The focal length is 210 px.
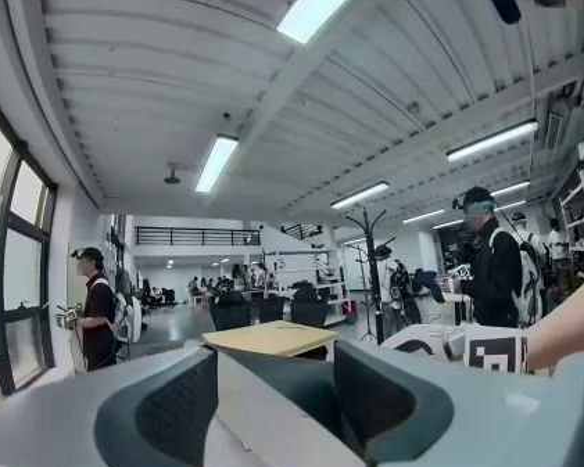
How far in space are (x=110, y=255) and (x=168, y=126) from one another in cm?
194.2

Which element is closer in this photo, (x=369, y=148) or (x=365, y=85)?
(x=365, y=85)

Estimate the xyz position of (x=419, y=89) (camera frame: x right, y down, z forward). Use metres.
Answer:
(1.286, -1.434, 1.710)

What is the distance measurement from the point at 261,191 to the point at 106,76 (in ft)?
9.724

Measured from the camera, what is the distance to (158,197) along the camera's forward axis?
3.387m

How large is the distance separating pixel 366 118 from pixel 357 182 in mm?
1298

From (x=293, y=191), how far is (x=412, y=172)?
226.8 cm

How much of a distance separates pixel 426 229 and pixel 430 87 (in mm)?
3870

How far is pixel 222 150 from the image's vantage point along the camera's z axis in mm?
1860

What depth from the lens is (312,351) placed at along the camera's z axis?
74.10 inches

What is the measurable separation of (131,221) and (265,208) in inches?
145.25

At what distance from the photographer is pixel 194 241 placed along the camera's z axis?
4.874 m

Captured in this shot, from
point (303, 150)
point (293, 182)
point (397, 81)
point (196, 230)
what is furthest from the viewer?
point (196, 230)

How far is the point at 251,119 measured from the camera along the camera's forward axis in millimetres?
1924

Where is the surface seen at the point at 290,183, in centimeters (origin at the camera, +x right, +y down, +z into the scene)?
(-1.9, -88.9, 367.0)

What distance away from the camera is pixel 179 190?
10.808 feet

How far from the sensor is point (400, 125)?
228.5 centimetres

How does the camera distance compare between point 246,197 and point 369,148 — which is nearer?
point 369,148

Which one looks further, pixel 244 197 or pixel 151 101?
pixel 244 197

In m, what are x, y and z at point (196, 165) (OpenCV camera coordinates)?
(-1.308, -0.956, 2.653)

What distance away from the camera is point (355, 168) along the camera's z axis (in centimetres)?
330.3

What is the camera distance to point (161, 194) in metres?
3.313

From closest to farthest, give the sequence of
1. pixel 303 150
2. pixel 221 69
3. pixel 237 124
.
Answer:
1. pixel 221 69
2. pixel 237 124
3. pixel 303 150
